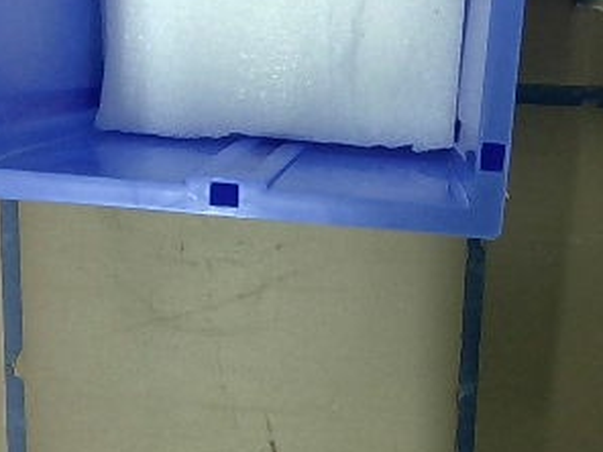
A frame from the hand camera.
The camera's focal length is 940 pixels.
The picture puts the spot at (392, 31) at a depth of 0.428 meters.
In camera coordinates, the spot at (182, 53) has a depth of 0.438 meters.
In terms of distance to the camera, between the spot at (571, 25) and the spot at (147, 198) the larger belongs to the spot at (571, 25).
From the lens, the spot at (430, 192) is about 0.361 meters away.
